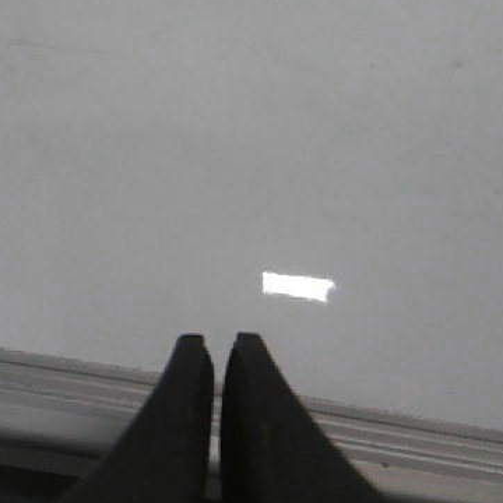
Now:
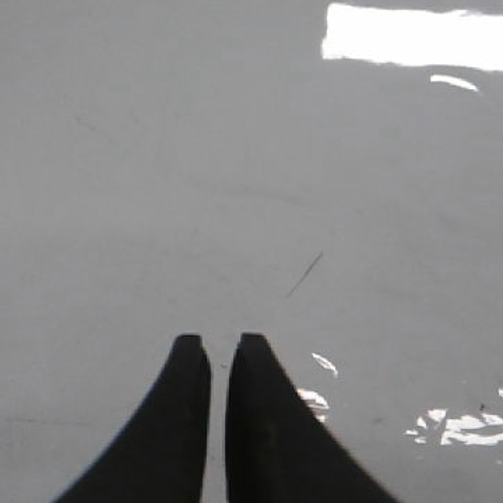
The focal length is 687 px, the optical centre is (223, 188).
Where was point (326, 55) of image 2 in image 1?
out of view
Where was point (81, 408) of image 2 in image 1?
[100, 31]
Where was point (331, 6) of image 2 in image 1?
out of view
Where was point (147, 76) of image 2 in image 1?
out of view
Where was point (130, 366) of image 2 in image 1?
out of view
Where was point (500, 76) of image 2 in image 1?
out of view
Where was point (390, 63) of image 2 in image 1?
out of view
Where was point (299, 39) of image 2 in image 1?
out of view
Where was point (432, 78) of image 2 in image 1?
out of view
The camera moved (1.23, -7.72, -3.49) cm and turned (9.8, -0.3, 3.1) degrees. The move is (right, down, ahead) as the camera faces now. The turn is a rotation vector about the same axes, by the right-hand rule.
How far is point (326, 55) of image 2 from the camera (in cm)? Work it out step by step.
Same point in image 1: out of view, so can't triangulate
Estimated depth ≈ 25.1 cm
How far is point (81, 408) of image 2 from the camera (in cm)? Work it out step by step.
Same point in image 1: (100, 31)
Lens distortion: small
With the camera's turn undone = (100, 31) rotated by (-9.8, 0.3, -3.1) degrees = (102, 158)
Parallax in y = 158 - 408 = -250 px
Pixels from centre = 158 - 188 = -30 px
Depth = (focal length * move down - pixels from centre * move ahead) / parallax = (687 * (-7.72) - (-30) * (-3.49)) / (-250) = (-5303.64 - 104.7) / (-250) = -5408.34 / (-250) = 21.6 cm
